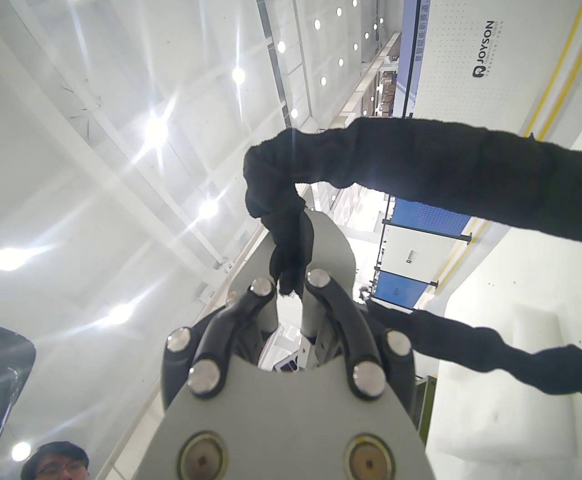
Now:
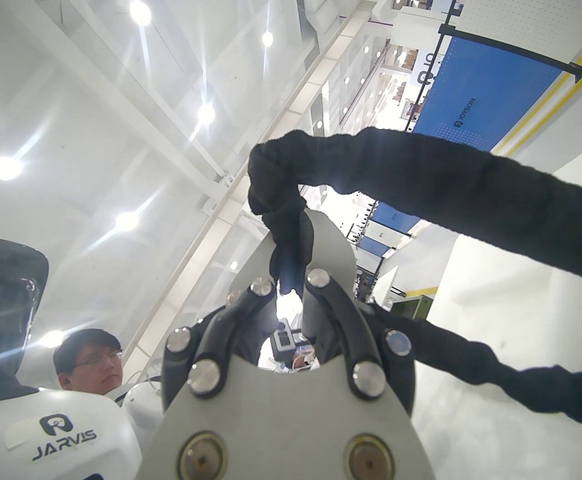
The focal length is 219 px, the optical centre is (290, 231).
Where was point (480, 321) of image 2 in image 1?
[476, 396]
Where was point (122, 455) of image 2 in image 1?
out of view
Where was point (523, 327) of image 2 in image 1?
[510, 394]
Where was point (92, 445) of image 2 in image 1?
out of view
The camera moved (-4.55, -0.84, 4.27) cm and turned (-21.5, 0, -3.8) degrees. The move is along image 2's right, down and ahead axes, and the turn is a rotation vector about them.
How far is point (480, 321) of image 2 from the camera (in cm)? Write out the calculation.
In image 1: (476, 396)
Lens distortion: too large to triangulate
Depth by eye ≈ 37.1 cm
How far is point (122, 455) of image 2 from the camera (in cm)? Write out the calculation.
In image 1: out of view, so can't triangulate
Depth by eye ≈ 24.7 cm
